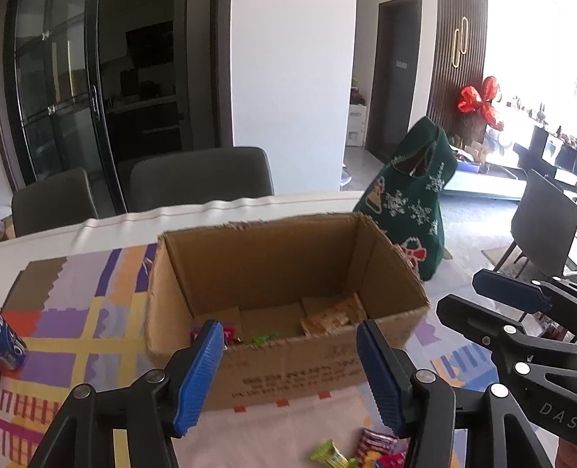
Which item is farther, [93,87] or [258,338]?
[93,87]

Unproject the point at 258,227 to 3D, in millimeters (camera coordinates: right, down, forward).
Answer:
(-32, -7, 286)

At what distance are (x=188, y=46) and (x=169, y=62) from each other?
2133 mm

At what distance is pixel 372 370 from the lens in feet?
0.287

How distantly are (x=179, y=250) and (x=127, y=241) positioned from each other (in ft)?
1.050

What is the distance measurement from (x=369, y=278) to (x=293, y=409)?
0.179 metres

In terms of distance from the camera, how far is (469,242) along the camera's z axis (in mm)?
1774

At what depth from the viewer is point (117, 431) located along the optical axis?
7.99 inches

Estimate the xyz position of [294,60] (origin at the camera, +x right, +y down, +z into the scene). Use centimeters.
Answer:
(2.7, -83.8, 109.4)

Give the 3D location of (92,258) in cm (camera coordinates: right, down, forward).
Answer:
(-41.4, 4.2, 45.6)

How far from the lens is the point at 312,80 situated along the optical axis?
1.172 metres

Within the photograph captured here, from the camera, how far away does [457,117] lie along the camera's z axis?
2079 mm

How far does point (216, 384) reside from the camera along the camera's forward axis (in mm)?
195

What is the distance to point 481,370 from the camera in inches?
10.84

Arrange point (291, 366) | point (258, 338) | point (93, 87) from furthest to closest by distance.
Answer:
point (93, 87) > point (258, 338) > point (291, 366)

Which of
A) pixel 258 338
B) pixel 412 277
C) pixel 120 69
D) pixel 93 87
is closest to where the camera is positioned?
pixel 412 277

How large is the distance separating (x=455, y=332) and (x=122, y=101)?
3818mm

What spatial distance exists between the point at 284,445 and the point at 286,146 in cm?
132.9

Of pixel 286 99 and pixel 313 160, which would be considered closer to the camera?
pixel 286 99

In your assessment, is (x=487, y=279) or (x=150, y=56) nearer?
(x=487, y=279)

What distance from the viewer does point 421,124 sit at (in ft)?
1.208

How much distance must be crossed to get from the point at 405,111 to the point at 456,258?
1.912 metres

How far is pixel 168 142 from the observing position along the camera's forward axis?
9.644ft
